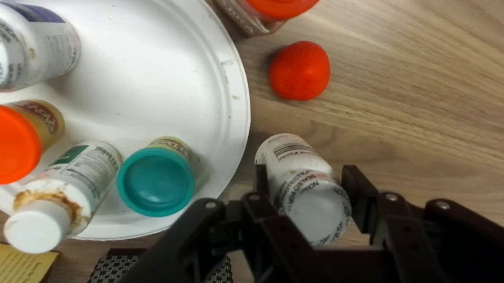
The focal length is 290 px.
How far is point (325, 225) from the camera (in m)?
0.151
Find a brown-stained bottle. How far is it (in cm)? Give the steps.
Position in the image: (92, 165)
Edges: (8, 242), (121, 155)
Span in pixels = √((121 - 8)² + (242 - 155)²) = 143 px
Actual span ≈ 9.7 cm
Depth = focal length · actual span / span in pixels = 290 · 9.7 / 143 = 19.7 cm
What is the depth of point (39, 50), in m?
0.155
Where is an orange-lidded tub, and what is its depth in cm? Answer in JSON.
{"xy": [49, 122], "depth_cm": 20.3}
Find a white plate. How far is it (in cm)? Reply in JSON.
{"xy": [169, 74], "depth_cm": 22.5}
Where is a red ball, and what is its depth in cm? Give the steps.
Position in the image: (300, 71)
Edges: (269, 70), (330, 70)
Span in pixels = 330 - 269 = 61 px
Actual span ≈ 4.4 cm
Depth = focal length · actual span / span in pixels = 290 · 4.4 / 61 = 20.9 cm
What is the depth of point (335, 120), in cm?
26.1
